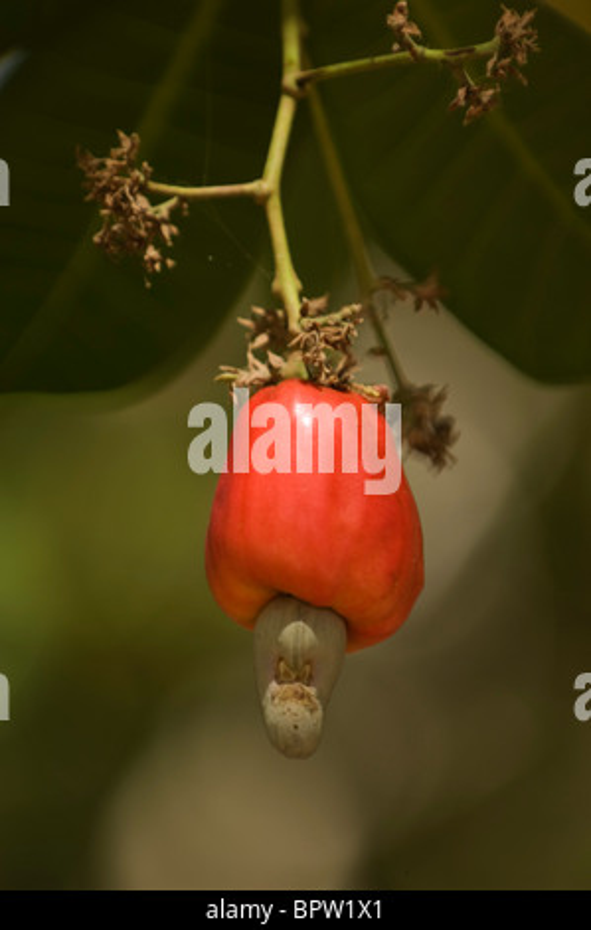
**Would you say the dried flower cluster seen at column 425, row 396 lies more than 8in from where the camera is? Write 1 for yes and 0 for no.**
1

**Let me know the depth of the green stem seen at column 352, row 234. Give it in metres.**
Approximately 0.555m.

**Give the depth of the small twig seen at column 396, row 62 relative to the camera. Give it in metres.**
Approximately 0.532m.

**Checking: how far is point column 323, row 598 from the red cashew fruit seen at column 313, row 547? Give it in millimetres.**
Approximately 14mm.

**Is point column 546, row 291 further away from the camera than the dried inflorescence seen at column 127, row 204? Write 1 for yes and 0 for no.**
1

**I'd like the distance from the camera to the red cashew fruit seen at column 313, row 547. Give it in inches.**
Approximately 19.8in.

